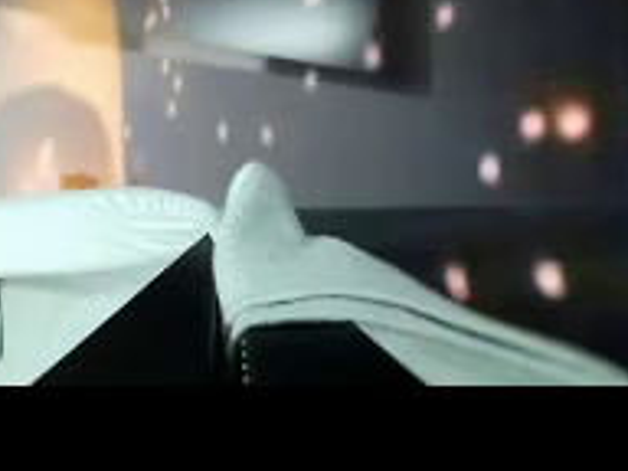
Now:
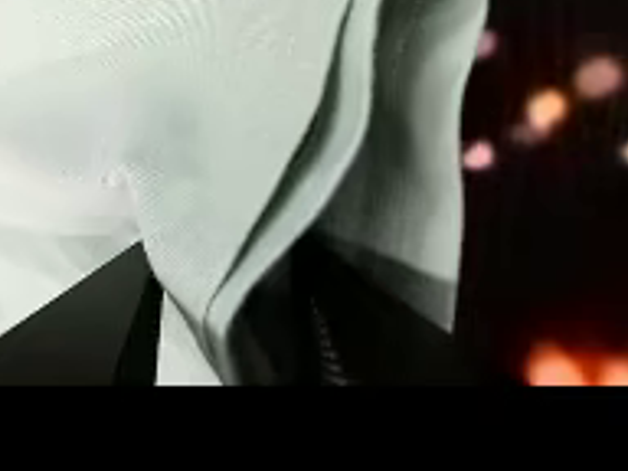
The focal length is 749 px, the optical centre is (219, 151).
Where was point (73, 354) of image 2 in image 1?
on the gripper
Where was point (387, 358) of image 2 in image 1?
on the gripper
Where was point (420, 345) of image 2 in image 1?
on the gripper
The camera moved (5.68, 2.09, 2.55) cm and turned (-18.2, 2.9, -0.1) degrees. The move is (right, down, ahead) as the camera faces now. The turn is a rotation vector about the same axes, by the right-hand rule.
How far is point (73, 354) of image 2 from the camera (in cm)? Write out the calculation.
Match in image 1: it moves with the camera, so can't triangulate
Depth ≈ 13.2 cm
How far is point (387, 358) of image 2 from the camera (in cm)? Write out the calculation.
Match in image 1: it moves with the camera, so can't triangulate
Depth ≈ 13.9 cm
